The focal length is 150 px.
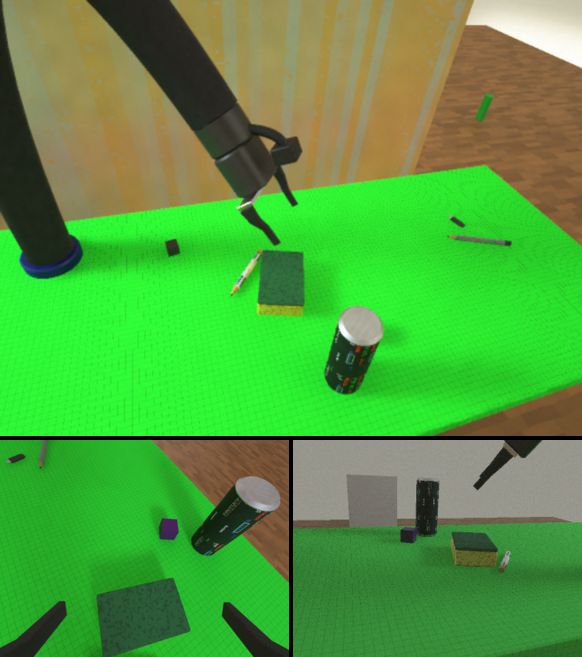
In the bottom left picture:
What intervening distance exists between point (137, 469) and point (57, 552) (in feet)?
0.860

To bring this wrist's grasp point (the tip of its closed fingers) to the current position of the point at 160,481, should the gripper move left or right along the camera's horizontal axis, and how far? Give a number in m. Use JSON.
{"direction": "right", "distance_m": 0.040}

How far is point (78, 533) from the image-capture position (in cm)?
26.0

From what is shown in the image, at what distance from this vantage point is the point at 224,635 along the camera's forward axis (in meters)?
0.218

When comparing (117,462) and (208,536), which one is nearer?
(208,536)

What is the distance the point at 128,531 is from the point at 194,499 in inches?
6.95

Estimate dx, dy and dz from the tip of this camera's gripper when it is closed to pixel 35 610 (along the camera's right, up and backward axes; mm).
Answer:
(-152, -48, -110)

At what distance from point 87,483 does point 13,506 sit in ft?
0.466

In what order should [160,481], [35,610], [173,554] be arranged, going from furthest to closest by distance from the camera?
1. [160,481]
2. [173,554]
3. [35,610]

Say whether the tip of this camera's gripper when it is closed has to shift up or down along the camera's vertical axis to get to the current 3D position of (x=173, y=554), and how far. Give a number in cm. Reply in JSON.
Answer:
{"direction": "up", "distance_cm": 2.6}

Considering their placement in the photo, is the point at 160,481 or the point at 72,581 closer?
the point at 72,581

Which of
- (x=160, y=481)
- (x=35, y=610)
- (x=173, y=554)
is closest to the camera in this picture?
(x=35, y=610)

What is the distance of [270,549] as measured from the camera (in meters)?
1.369

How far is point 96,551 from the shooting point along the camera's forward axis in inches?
9.86

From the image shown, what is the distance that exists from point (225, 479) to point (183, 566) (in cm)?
194.0

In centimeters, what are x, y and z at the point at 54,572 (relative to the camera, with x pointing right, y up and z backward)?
(-14.1, -3.7, -22.7)

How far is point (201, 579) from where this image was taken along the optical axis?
0.251 metres

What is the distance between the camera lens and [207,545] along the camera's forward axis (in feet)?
0.785

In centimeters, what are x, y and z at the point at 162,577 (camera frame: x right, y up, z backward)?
(3.0, -4.8, -24.5)

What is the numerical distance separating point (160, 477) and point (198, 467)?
176.9cm

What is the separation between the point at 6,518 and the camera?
256 millimetres

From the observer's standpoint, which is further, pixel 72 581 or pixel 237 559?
pixel 237 559

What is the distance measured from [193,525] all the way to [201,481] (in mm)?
1647

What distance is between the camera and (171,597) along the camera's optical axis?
199 millimetres

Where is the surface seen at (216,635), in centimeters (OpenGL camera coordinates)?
(10.7, -13.0, -21.6)

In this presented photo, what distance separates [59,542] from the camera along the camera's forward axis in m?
0.249

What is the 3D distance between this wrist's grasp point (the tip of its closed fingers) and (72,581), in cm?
17.3
